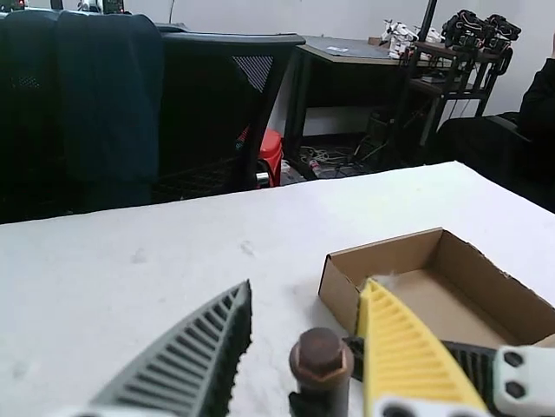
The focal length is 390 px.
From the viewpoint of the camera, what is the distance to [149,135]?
54.9cm

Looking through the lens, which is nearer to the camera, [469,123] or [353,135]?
[469,123]

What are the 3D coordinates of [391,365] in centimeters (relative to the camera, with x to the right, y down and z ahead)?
(2.5, 3.4, 8.7)

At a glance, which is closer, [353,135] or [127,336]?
[127,336]

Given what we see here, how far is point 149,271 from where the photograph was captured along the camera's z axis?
406 mm

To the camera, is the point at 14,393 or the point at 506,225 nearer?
the point at 14,393

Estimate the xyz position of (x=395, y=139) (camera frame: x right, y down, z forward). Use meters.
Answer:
(0.647, -0.401, 2.185)

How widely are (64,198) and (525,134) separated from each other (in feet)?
5.41

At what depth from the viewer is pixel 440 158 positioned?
197.5 cm

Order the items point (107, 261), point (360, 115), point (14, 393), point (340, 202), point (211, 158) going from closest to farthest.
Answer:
1. point (14, 393)
2. point (107, 261)
3. point (340, 202)
4. point (211, 158)
5. point (360, 115)

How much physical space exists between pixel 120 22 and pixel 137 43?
0.096ft

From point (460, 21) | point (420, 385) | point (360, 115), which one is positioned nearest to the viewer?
point (420, 385)

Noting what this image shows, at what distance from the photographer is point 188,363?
8.6cm

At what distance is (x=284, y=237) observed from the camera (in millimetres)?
477

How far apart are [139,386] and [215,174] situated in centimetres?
85.0

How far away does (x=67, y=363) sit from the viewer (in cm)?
31.0

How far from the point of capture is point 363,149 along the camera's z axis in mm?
2496

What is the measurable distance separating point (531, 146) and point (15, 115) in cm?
171.8

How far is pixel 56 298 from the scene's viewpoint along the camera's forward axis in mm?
366

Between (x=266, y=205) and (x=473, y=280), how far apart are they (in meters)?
0.27

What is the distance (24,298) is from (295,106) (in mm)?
2143

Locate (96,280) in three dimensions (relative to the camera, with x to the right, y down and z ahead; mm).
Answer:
(-180, 68, 389)

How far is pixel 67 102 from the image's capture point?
48.9 centimetres
